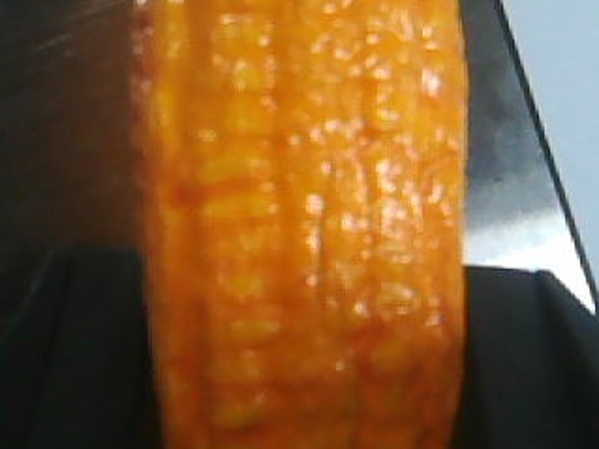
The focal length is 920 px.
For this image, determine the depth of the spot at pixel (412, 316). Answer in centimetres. ~9.3 cm
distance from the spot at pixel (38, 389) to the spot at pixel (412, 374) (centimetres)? ~3.6 cm
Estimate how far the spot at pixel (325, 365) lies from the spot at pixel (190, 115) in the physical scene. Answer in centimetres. ~2.7 cm
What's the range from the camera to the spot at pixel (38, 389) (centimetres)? ~9.0 cm
